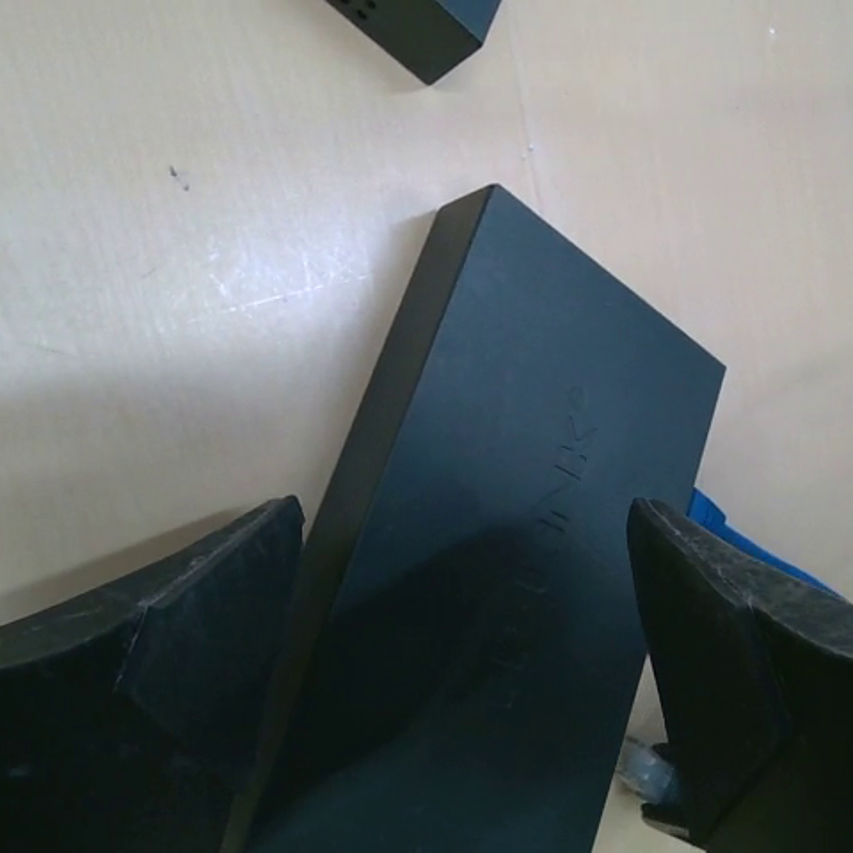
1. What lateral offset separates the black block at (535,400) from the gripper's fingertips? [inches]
Right by 0.7 in.
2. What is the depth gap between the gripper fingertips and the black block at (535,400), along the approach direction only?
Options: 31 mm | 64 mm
31 mm
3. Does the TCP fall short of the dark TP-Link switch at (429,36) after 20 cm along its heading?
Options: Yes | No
No
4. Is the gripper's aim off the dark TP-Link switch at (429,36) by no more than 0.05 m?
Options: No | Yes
No
